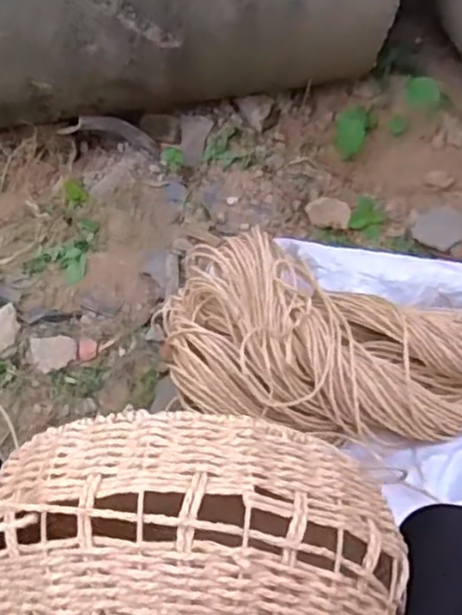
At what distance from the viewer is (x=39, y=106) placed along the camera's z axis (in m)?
1.146

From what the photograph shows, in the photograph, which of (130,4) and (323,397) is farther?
(130,4)

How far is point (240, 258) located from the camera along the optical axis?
3.090 feet

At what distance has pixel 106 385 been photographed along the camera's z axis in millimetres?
1012

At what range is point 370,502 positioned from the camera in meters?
0.444

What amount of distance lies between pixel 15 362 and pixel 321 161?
0.680 m

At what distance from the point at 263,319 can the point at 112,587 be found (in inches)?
22.70

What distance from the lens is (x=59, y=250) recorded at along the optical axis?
1167mm

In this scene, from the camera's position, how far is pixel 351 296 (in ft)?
3.319

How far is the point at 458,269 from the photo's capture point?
3.542 feet

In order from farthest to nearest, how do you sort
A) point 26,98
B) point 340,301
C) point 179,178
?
point 179,178, point 26,98, point 340,301

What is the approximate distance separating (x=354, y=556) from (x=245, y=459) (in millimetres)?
88

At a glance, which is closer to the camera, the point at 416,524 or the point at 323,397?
the point at 416,524

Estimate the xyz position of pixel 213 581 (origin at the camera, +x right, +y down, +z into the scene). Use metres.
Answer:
(-0.010, 0.147, 0.365)

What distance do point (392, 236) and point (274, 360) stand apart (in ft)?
1.410

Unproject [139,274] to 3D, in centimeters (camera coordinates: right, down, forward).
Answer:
(-15.7, -5.6, 114.3)

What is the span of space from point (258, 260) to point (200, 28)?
399 millimetres

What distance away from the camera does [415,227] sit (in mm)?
1239

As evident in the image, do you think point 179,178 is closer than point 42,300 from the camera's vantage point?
No

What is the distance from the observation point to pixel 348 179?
1298 millimetres

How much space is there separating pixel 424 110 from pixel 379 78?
10.4 cm

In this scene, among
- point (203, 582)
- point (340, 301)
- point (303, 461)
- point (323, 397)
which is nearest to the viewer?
point (203, 582)

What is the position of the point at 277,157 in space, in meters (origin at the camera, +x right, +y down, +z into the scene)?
(0.082, -0.277, 1.290)
